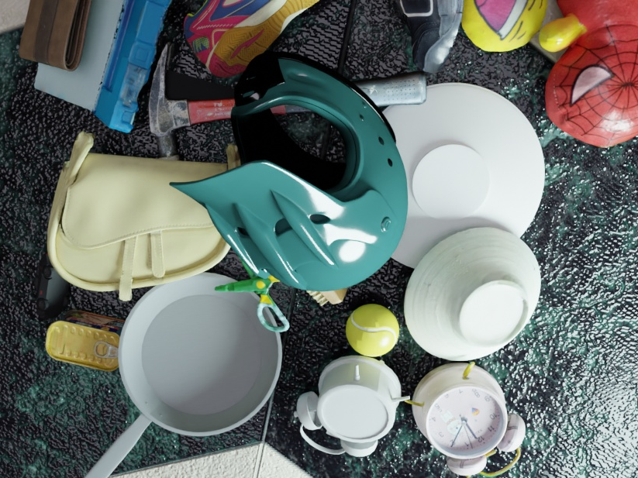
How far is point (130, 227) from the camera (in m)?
0.798
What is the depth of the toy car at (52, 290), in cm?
91.5
